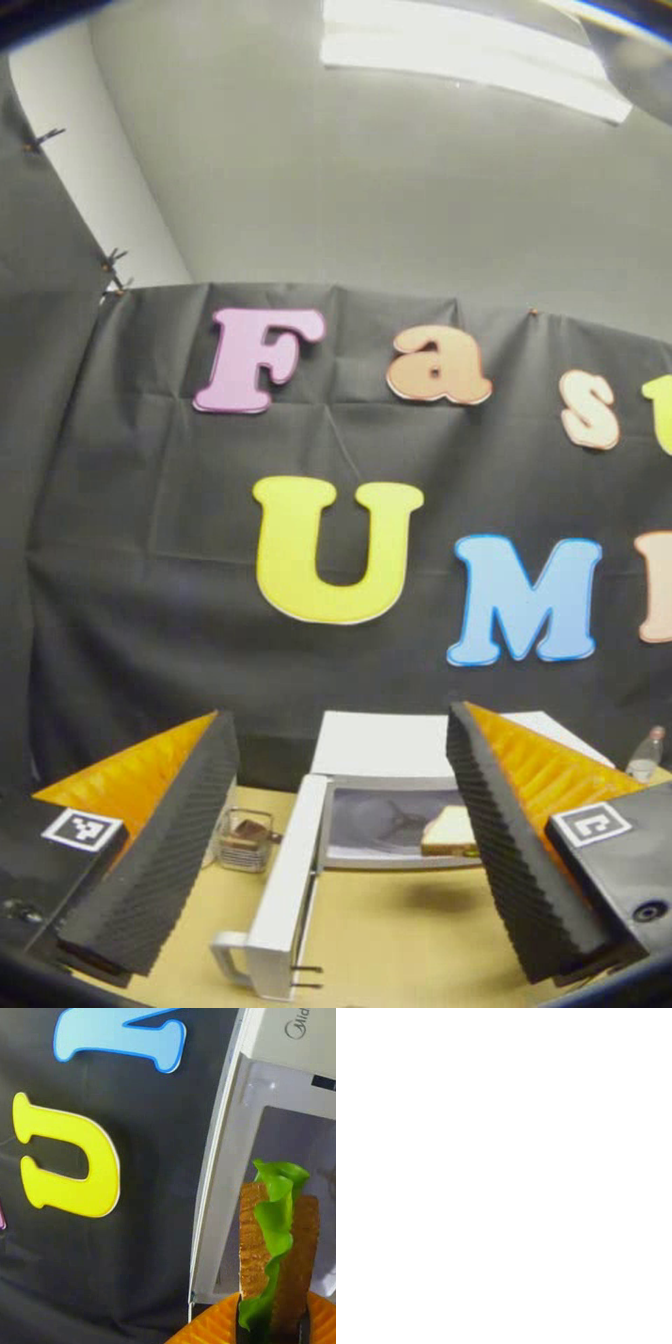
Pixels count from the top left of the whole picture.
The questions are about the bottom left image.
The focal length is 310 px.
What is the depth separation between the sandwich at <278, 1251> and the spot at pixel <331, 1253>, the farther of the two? 0.277 m
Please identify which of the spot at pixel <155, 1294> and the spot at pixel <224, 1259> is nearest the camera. The spot at pixel <224, 1259>
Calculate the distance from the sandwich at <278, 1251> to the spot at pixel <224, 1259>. 0.251 m
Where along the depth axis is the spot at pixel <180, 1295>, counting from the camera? 0.776 m
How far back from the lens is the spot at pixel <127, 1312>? 0.794 m
